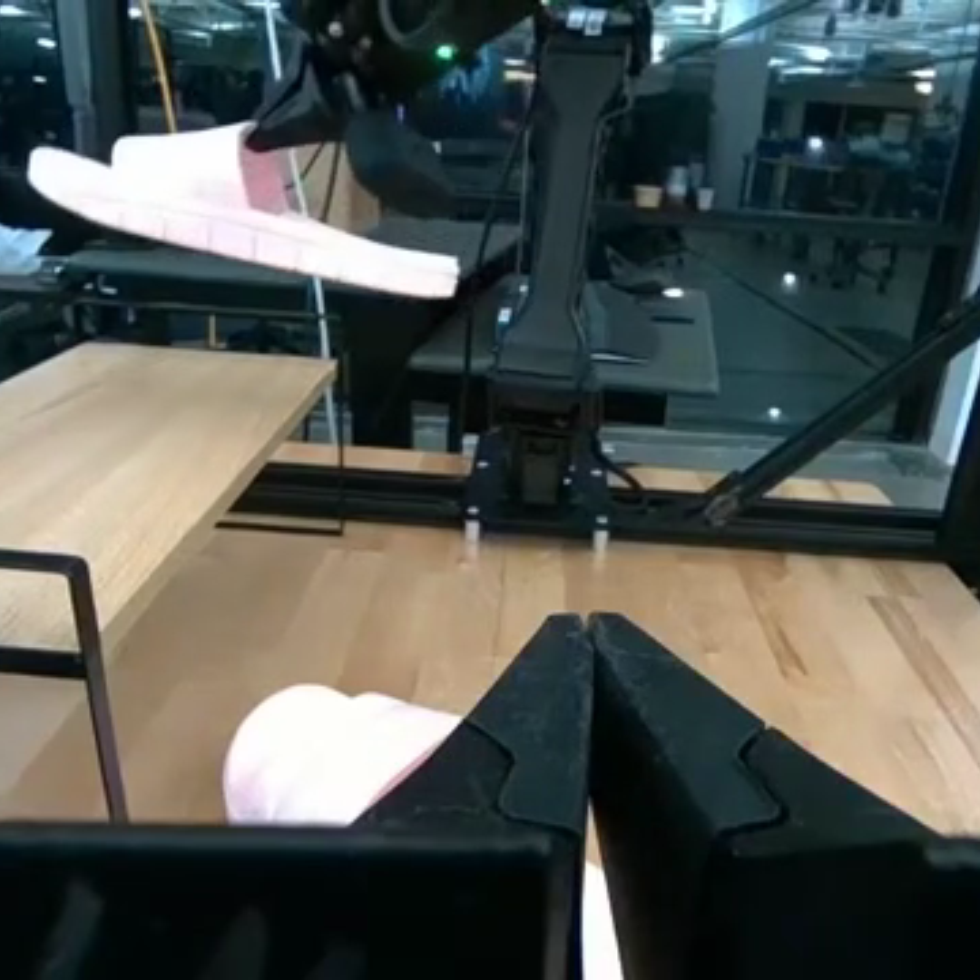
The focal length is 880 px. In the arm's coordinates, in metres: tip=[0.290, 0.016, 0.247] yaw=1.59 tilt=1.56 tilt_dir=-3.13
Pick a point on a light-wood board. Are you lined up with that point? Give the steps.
Light-wood board: pixel (9, 491)
Going straight down, the gripper lands: below the picture
Offset right in the picture: about -0.239 m
Offset up in the picture: about 0.294 m
Picture right, in the arm's axes = (cos(yaw), sin(yaw)) = (cos(1.59), sin(1.59)) = (-0.019, 1.000)
Picture up, in the arm's axes = (-sin(yaw), cos(yaw)) = (-1.000, -0.019)
Move = offset right * picture right + offset up * picture up = -0.239 * (-0.019, 1.000) + 0.294 * (-1.000, -0.019) = (-0.289, -0.245) m
Goal = tip + move = (0.290, 0.016) + (-0.289, -0.245) = (0.001, -0.229) m
Length of the move = sqrt((-0.289)^2 + (-0.245)^2) = 0.379 m
Lined up (within 0.02 m)? 0.379 >= 0.02, so no
